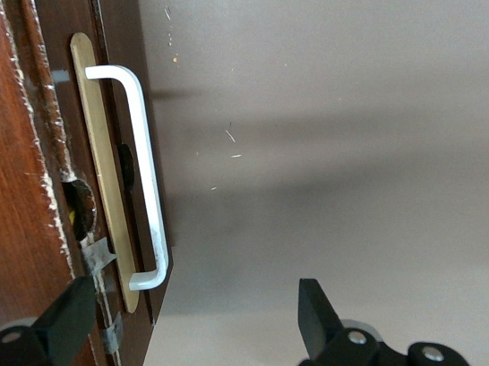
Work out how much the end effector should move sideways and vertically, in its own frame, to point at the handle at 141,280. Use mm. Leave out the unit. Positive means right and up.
-50, -43
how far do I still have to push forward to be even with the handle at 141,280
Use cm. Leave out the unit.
9.9
